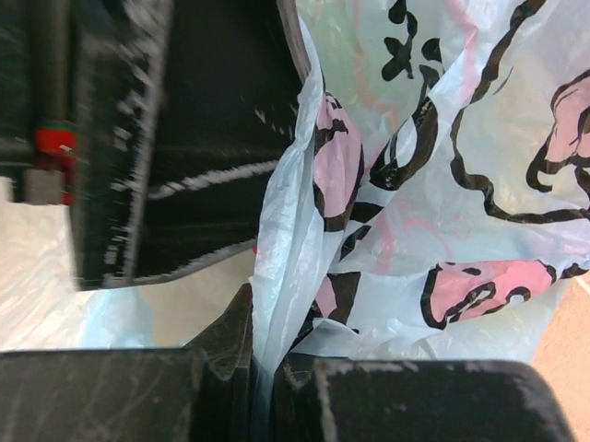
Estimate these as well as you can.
[request] how far apart the surface at (213, 189) and the surface at (20, 275)
Give it in inches. Digits only.
[reply] 9.0
[request] Compare the surface at (120, 199) with the surface at (546, 294): which one is closer to the camera?
[reply] surface at (120, 199)
[request] If you measured from the camera, would the surface at (213, 189) or the surface at (248, 264) be closer?
[reply] surface at (213, 189)
[request] What's the depth to the surface at (289, 350)? Give it in inches. Digits only.
[reply] 3.3
